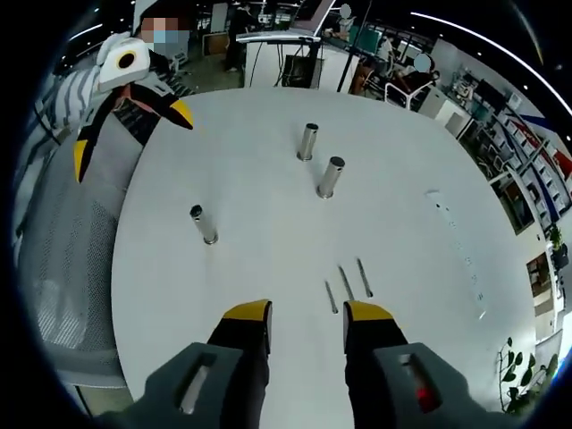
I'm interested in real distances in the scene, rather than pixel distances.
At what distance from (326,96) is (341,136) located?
9.12 inches

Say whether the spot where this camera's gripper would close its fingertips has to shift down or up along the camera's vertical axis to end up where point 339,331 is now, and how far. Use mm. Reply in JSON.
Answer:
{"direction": "down", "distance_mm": 62}

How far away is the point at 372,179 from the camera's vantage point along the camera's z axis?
31.3 centimetres

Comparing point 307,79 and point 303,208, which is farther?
point 307,79

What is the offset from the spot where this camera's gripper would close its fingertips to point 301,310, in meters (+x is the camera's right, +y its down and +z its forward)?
(0.000, 0.037, 0.061)

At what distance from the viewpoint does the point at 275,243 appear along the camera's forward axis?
22.3 centimetres

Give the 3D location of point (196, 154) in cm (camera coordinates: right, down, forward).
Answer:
(-17.6, -11.1, 28.0)

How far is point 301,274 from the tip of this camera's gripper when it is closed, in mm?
82

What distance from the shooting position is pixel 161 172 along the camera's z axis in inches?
9.86

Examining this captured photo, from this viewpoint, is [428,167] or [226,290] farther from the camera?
[428,167]

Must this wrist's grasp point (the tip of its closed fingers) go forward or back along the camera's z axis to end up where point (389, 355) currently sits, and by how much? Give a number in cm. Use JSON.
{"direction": "back", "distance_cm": 7.6}

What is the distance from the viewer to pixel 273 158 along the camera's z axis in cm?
29.7

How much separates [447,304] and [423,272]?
0.255 feet

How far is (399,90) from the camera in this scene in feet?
4.769

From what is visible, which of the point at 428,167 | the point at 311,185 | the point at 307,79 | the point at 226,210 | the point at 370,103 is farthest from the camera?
the point at 307,79

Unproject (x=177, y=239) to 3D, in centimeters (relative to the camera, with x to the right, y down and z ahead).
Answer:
(-15.1, 2.6, 20.2)

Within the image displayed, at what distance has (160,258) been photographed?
18.4cm

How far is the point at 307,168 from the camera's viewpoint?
297 millimetres

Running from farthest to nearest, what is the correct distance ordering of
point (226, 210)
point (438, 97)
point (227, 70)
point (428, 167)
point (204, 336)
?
1. point (227, 70)
2. point (438, 97)
3. point (428, 167)
4. point (226, 210)
5. point (204, 336)

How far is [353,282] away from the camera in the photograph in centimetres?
21.1

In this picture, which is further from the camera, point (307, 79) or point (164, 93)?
point (307, 79)

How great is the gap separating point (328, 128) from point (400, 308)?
0.367 m

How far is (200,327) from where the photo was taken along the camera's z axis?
0.156m

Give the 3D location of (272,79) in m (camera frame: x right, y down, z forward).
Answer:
(-0.264, -1.412, 1.541)

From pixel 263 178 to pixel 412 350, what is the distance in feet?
0.874

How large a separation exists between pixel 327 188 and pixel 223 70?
12.575 feet

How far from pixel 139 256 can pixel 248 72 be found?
2.105m
